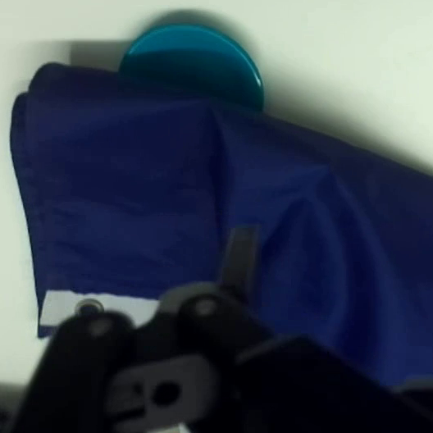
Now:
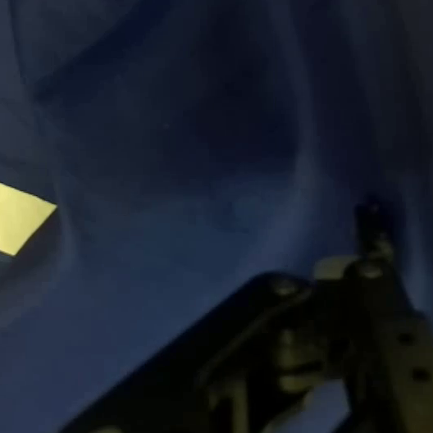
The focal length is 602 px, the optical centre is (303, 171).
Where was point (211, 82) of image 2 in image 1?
[310, 257]
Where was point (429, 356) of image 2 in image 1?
on the gripper
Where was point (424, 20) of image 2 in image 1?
[390, 214]
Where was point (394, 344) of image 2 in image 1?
on the gripper
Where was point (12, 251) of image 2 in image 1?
hidden
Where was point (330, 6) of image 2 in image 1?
[353, 222]
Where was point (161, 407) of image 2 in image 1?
on the gripper
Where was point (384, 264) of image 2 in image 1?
on the gripper
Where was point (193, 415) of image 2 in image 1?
on the gripper
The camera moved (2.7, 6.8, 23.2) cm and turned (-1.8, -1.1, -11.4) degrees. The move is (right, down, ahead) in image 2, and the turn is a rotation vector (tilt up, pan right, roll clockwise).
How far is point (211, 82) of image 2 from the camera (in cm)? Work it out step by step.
Same point in image 1: (310, 257)
Lens distortion: small
Without the rotation = (310, 257) rotated by (1.8, 1.1, 11.4) degrees = (306, 239)
Parallax in y = 239 - 82 = 157 px
Pixels from centre = 239 - 171 = 68 px
Depth = (focal length * move down - pixels from centre * move ahead) / parallax = (602 * 6.8 - 68 * 23.2) / 157 = (4093.6 - 1577.6) / 157 = 2516 / 157 = 16.0 cm
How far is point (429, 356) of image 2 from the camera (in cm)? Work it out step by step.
Same point in image 1: it moves with the camera, so can't triangulate
Estimated depth: about 9.3 cm
